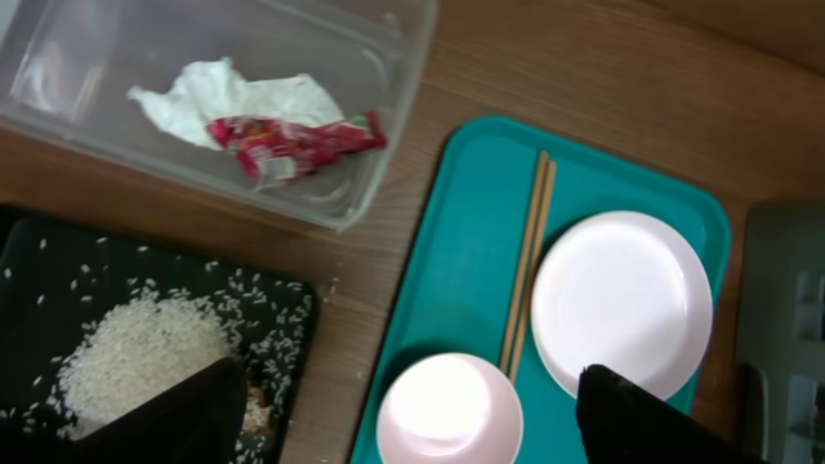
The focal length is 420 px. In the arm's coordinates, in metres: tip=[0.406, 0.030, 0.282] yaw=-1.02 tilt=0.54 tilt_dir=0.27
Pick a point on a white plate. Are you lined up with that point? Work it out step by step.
White plate: pixel (623, 302)
Where the gripper would land: (360, 290)
Gap right in the picture ≈ 0.255 m
Gap up in the picture ≈ -0.012 m
Picture right, in the arm's axes = (cos(yaw), sin(yaw)) = (cos(-1.02), sin(-1.02)) = (0.523, -0.852)
Picture up, in the arm's axes = (-sin(yaw), cos(yaw)) = (0.852, 0.523)
Move = gap right × picture right + gap up × picture up = 0.255 × (0.523, -0.852) + (-0.012) × (0.852, 0.523) = (0.123, -0.224) m
Goal = tip + move = (0.406, 0.030) + (0.123, -0.224) = (0.529, -0.194) m
Length of the move = √(0.123² + (-0.224)²) = 0.256 m
Lined up (within 0.02 m)? 0.256 ≥ 0.02, so no
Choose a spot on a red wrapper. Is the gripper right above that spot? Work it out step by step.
Red wrapper: pixel (281, 150)
Where the gripper would land: (360, 290)
Gap right in the picture ≈ -0.064 m
Gap up in the picture ≈ 0.111 m
Picture right, in the arm's axes = (cos(yaw), sin(yaw)) = (cos(-1.02), sin(-1.02)) = (0.523, -0.852)
Picture up, in the arm's axes = (-sin(yaw), cos(yaw)) = (0.852, 0.523)
Move = gap right × picture right + gap up × picture up = -0.064 × (0.523, -0.852) + 0.111 × (0.852, 0.523) = (0.061, 0.113) m
Goal = tip + move = (0.406, 0.030) + (0.061, 0.113) = (0.467, 0.143) m
Length of the move = √(0.061² + 0.113²) = 0.128 m
Lined up (within 0.02 m)? 0.128 ≥ 0.02, so no
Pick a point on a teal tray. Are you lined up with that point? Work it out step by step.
Teal tray: pixel (456, 285)
Where the gripper would land: (360, 290)
Gap right in the picture ≈ 0.088 m
Gap up in the picture ≈ 0.004 m
Picture right, in the arm's axes = (cos(yaw), sin(yaw)) = (cos(-1.02), sin(-1.02)) = (0.523, -0.852)
Picture up, in the arm's axes = (-sin(yaw), cos(yaw)) = (0.852, 0.523)
Move = gap right × picture right + gap up × picture up = 0.088 × (0.523, -0.852) + 0.004 × (0.852, 0.523) = (0.049, -0.073) m
Goal = tip + move = (0.406, 0.030) + (0.049, -0.073) = (0.455, -0.043) m
Length of the move = √(0.049² + (-0.073)²) = 0.088 m
Lined up (within 0.02 m)? 0.088 ≥ 0.02, so no
